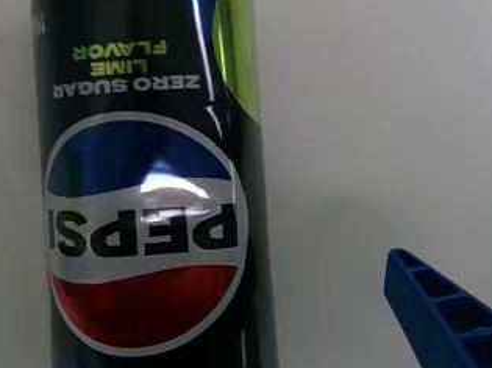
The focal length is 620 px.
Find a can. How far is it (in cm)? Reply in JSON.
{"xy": [156, 212], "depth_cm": 12.0}
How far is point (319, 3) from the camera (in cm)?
17.3
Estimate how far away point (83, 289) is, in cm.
12.1
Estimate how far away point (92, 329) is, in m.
0.12
